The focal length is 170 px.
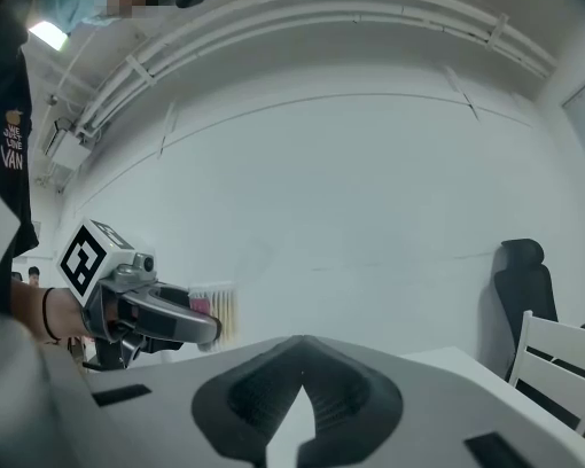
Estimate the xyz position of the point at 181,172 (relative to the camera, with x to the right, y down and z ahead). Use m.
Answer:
(-0.804, -0.453, 1.137)

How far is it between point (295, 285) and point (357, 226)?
40.8 centimetres

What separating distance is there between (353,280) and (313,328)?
0.989ft

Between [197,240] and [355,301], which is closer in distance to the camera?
[355,301]

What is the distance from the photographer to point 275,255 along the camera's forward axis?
85.5 cm

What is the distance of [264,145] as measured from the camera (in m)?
1.00

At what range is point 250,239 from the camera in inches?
35.57

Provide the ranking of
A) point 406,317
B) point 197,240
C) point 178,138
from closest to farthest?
point 406,317 → point 197,240 → point 178,138

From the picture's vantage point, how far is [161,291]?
0.18 metres

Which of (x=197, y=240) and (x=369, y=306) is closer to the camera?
(x=369, y=306)

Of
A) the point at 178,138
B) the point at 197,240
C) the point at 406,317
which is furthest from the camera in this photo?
the point at 178,138

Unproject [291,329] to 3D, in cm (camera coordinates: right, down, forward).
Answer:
(-0.9, 46.6, 77.1)

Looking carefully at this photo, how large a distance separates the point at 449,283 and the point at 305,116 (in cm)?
122.9

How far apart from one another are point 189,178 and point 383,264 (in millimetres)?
1302

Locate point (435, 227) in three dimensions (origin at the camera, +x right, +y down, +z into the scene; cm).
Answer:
(69.5, -4.4, 69.0)

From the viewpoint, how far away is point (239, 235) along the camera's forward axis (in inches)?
36.36

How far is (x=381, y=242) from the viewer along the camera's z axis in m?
0.74

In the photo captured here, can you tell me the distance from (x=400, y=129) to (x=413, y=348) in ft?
3.90

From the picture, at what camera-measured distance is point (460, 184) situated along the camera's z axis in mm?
686

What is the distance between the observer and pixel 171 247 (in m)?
1.04

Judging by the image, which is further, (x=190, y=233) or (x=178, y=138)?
(x=178, y=138)

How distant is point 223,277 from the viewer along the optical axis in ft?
2.98

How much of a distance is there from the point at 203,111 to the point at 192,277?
1.33 meters
